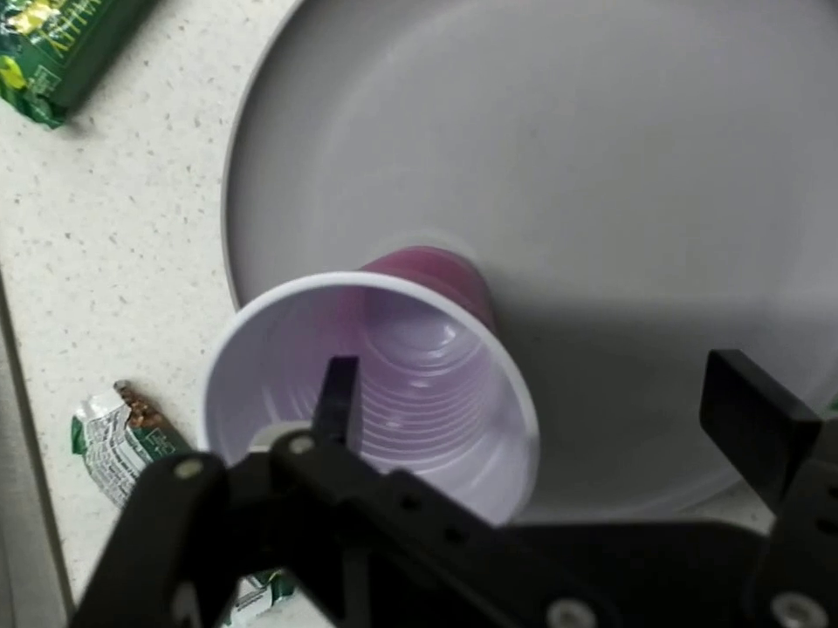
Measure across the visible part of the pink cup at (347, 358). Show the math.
Physical size ≈ 7.8 cm
Edge pixels: (227, 331), (530, 400)
Apparent size = sqrt((530 - 227)^2 + (400 - 331)^2) = 311 px
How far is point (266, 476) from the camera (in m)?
0.11
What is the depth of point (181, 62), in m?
0.27
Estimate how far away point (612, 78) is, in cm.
24.6
